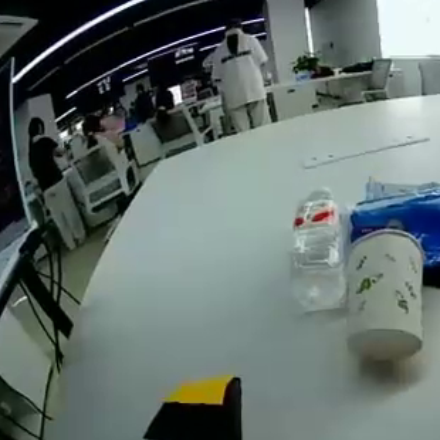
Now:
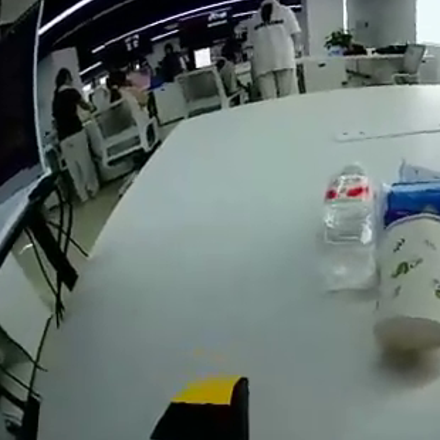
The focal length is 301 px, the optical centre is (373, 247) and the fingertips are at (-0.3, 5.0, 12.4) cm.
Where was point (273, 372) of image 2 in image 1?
[259, 392]
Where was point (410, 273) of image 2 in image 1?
[373, 287]
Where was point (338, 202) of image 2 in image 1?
[306, 228]
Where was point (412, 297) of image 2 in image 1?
[376, 310]
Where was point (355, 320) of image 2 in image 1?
[330, 337]
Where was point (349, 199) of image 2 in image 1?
[316, 224]
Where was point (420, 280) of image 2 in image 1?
[383, 293]
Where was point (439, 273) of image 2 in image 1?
[401, 284]
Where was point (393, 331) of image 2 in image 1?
[365, 344]
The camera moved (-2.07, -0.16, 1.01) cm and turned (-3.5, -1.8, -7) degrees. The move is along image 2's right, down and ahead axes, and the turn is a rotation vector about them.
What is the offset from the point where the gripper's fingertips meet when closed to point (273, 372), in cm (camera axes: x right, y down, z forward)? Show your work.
In image 1: (259, 392)
Lens distortion: too large to triangulate
Estimated depth ≈ 19.8 cm
Right of the camera ≈ -7.3 cm
Down from the camera ≈ 9.2 cm
Offset = (right, down, depth) − fingertips = (-7.3, 9.2, 19.8) − (-0.3, 5.0, 12.4) = (-7.0, 4.2, 7.4) cm
Would closing now pinch that exact spot? no
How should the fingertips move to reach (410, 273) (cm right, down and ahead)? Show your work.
In image 1: (373, 287)
Lens distortion: small
Corrected for the turn = (373, 287) rotated by (3.5, 1.8, 7) degrees = (379, 269)
Disparity in x = 379 − 410 = -31 px
Pixels from centre = 379 − 373 = 6 px
Depth = (focal length × move right − pixels from centre × move ahead) ÷ disparity = (301 × (-2.07) − 6 × 1.01) ÷ (-31) = (-623.07 − 6.06) ÷ (-31) = -629.13 ÷ (-31) = 20.3 cm
Right of the camera = (x − centre x) × depth ÷ focal length = (410 − 373) × 20.3 ÷ 301 = 2.5 cm
Down from the camera = (y − centre y) × depth ÷ focal length = (273 − 247) × 20.3 ÷ 301 = 1.8 cm
Offset = (right, down, depth) − fingertips = (2.5, 1.8, 20.3) − (-0.3, 5.0, 12.4) = (2.8, -3.2, 7.9) cm
Would closing now pinch that exact spot? no
